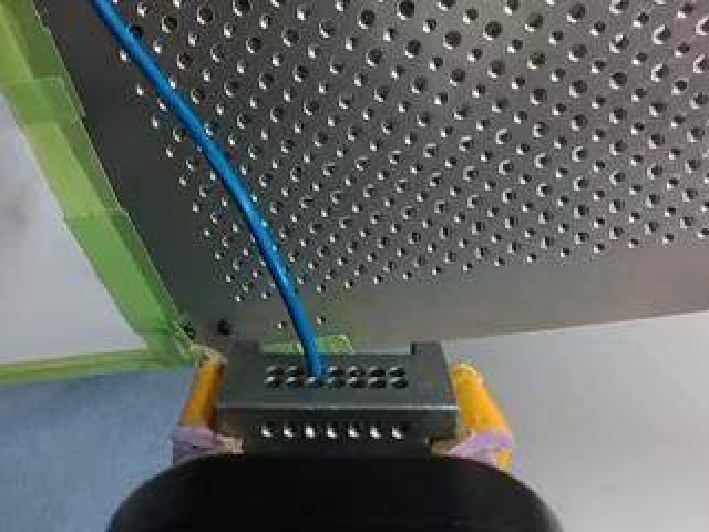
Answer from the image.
Question: the depth at the surface at 632,165? Roughly is fine. Spell it out.
Answer: Thirty-nine centimetres

Question: Which is at a greater distance from the camera, the connector near 337,393 or the surface at 342,280?
Answer: The surface at 342,280

Question: Is the surface at 1,442 more in the foreground than the surface at 216,142? (yes/no)
Answer: No

Question: Is the camera closer to the surface at 375,185 than to the surface at 122,411? (yes/no)
Answer: Yes

Question: dist the connector near 337,393 to the surface at 375,185? Roughly is fine. Spell it out.
Answer: Twenty-nine centimetres

